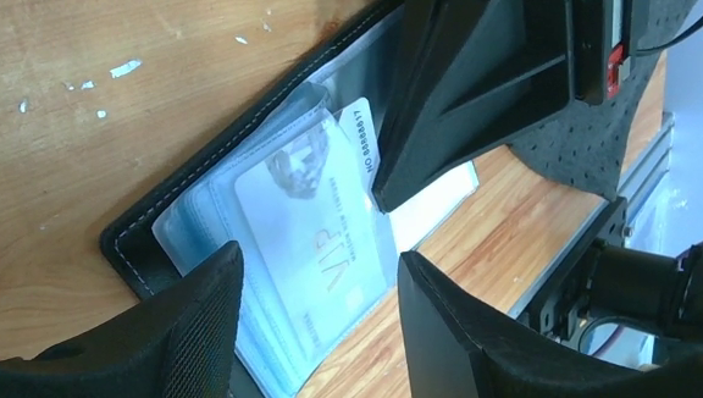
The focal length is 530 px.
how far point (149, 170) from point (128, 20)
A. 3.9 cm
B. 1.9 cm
A
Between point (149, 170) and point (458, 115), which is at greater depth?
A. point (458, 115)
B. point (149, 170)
A
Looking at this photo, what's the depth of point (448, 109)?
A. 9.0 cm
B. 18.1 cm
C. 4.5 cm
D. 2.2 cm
B
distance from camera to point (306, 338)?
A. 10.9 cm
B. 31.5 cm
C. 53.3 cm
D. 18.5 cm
D
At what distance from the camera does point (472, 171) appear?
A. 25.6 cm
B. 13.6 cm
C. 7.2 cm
A
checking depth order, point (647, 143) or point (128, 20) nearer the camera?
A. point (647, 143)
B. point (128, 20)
B
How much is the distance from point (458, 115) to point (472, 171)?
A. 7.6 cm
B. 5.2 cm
A
